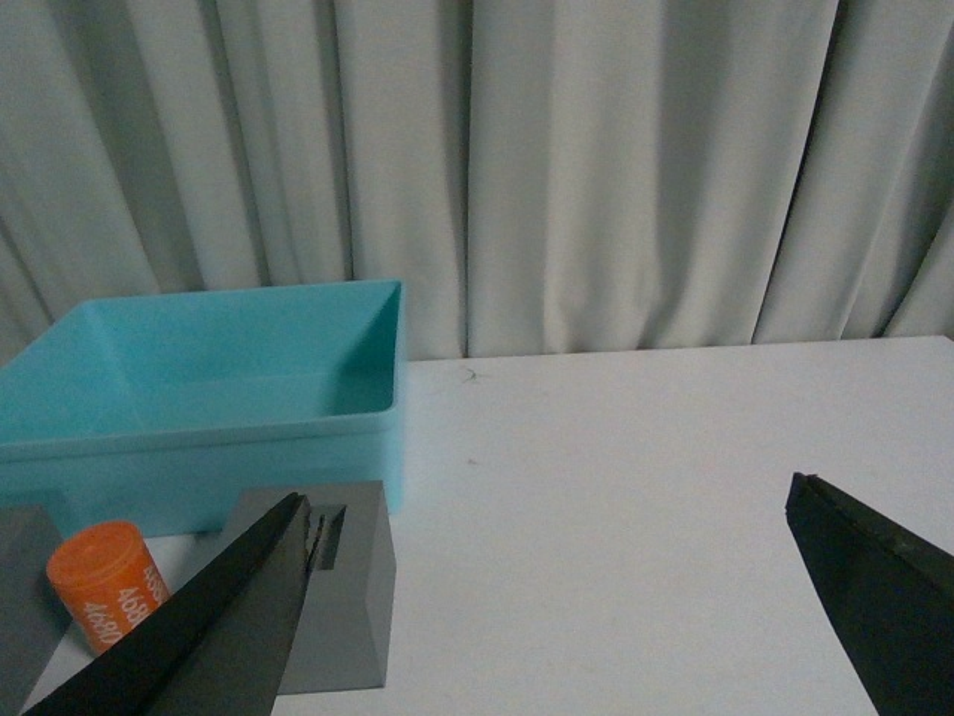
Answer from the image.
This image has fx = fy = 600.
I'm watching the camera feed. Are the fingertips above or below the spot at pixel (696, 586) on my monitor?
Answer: Above.
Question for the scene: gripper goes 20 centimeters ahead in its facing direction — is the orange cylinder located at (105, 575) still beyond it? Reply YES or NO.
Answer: NO.
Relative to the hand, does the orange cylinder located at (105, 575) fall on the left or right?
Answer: left
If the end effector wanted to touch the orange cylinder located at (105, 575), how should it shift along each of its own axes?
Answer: 20.8 centimeters to the left / 18.5 centimeters down / 13.9 centimeters forward.
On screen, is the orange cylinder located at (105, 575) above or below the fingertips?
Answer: Below.
